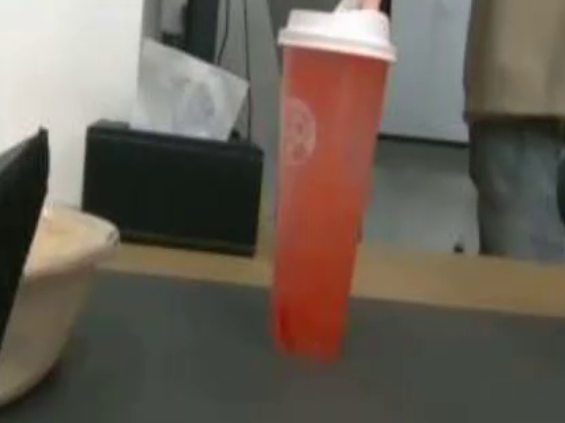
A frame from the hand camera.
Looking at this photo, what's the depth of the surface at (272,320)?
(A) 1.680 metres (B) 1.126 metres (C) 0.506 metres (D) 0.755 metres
C
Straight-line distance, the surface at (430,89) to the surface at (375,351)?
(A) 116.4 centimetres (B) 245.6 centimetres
B
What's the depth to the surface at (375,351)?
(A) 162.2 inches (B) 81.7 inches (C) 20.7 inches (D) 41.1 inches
C
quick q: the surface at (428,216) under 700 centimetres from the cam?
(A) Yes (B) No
A
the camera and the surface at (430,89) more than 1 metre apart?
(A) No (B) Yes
B
